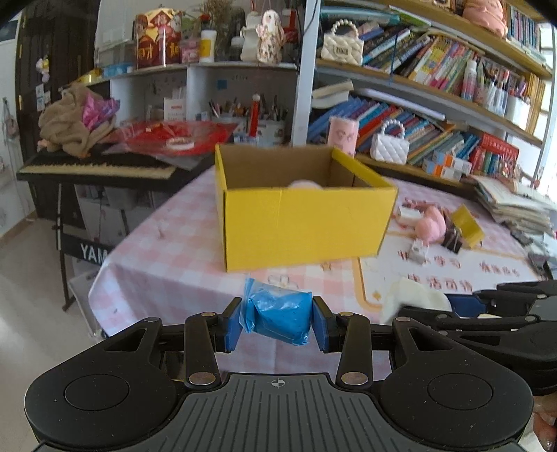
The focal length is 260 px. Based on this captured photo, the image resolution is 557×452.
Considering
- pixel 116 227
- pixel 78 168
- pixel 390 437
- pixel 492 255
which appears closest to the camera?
pixel 390 437

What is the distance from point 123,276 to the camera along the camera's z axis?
1.095 ft

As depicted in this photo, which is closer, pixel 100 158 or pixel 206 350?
pixel 206 350

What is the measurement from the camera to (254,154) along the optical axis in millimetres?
462

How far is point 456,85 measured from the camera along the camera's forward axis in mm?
605

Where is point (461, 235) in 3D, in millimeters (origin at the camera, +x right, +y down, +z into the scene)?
(370, -9, 438)

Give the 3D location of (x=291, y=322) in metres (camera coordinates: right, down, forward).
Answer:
(0.006, 0.042, 0.127)

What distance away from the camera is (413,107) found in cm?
68.1

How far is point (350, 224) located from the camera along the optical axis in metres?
0.344

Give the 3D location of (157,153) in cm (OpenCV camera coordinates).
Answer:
(-31.0, -22.0, 57.8)

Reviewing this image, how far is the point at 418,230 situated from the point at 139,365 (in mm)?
482

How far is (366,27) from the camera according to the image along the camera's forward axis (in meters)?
0.562

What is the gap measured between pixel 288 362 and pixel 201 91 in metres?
0.949

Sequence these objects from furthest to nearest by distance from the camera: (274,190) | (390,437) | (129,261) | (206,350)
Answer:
(129,261)
(274,190)
(206,350)
(390,437)

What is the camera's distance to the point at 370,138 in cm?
77.3

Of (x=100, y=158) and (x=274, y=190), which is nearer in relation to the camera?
(x=274, y=190)

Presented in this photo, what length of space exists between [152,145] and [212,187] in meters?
0.257

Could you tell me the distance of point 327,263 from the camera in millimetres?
372

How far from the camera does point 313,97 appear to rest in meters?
0.718

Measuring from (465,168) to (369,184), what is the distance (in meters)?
0.614

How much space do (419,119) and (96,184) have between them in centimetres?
103.4

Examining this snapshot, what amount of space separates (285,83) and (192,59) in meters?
0.375
